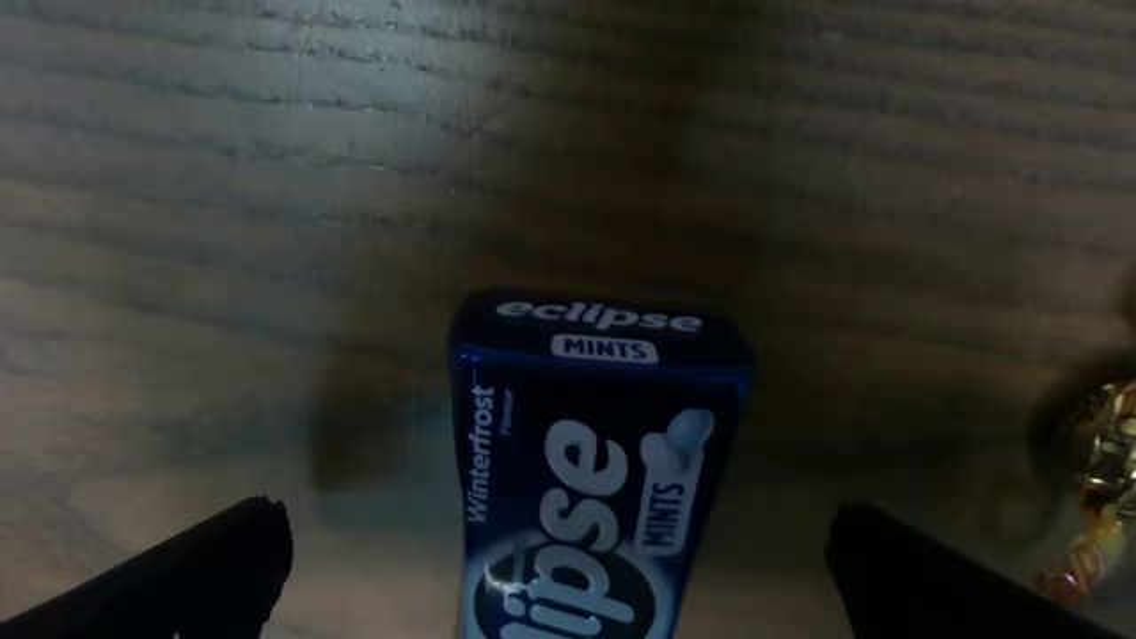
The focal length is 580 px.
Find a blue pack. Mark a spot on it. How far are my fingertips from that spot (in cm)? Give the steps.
Where the fingertips would meet: at (566, 503), depth ≈ 9.9 cm
Blue pack: at (600, 384), depth ≈ 7.2 cm
Forward = object depth - fingertip depth = 7.2 - 9.9 = -2.7 cm
Right of the fingertips ≈ 0.4 cm
Down from the fingertips ≈ -2.3 cm
Straight-line distance = √(forward² + right² + down²) = √((-2.7)² + 0.4² + (-2.3)²) = 3.6 cm
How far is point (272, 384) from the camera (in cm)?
9.9
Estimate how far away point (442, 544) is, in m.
0.112
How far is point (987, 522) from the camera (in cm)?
10.7
